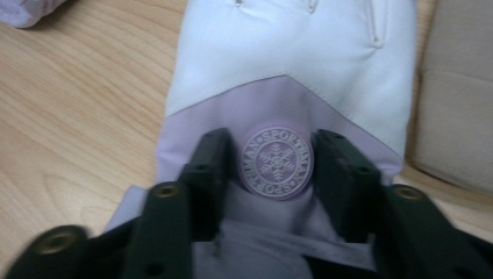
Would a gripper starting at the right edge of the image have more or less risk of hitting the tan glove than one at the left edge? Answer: more
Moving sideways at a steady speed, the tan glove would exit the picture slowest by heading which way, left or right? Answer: left
